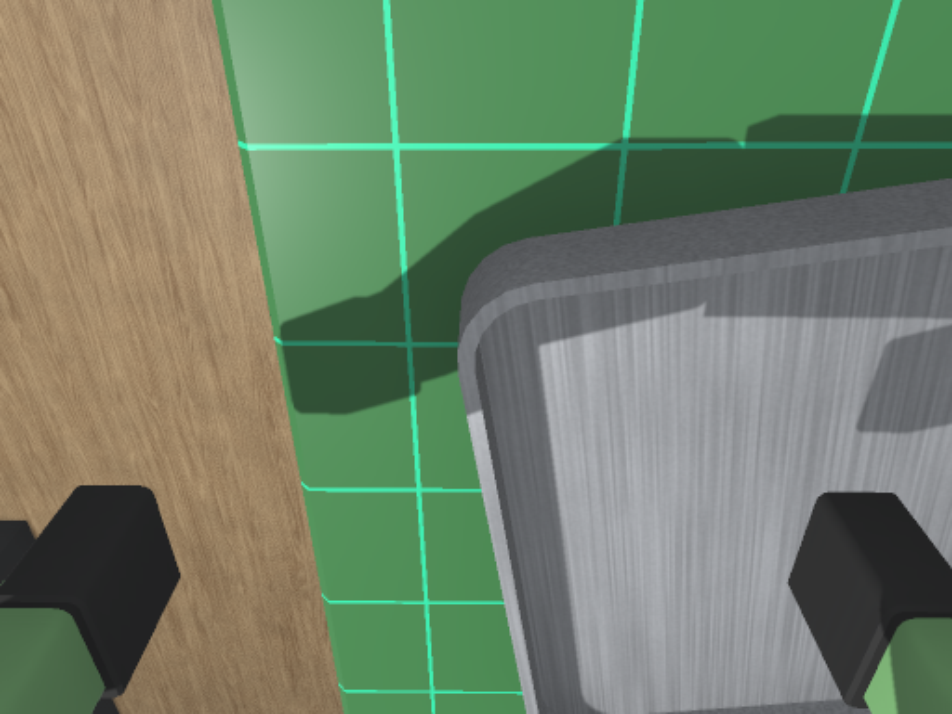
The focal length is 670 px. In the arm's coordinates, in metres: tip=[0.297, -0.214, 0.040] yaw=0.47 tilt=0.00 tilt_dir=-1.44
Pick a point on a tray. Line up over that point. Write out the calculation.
Tray: at (701, 436)
Going straight down, the gripper lands at: (483, 466)
Offset right in the picture ~ 0.038 m
Offset up in the picture ~ -0.005 m, after correcting for the viewing angle (in raw pixels, the point is above the landing spot)
Picture right, in the arm's axes = (cos(yaw), sin(yaw)) = (cos(0.47), sin(0.47)) = (0.892, 0.453)
Picture up, in the arm's axes = (-sin(yaw), cos(yaw)) = (-0.453, 0.892)
Move = offset right * picture right + offset up * picture up = 0.038 * (0.892, 0.453) + (-0.005) * (-0.453, 0.892) = (0.036, 0.013) m
Goal = tip + move = (0.297, -0.214) + (0.036, 0.013) = (0.333, -0.201) m
Distance to move = sqrt(0.036**2 + 0.013**2) = 0.038 m
Lined up before moving (within 0.02 m)? 0.038 >= 0.02, so no
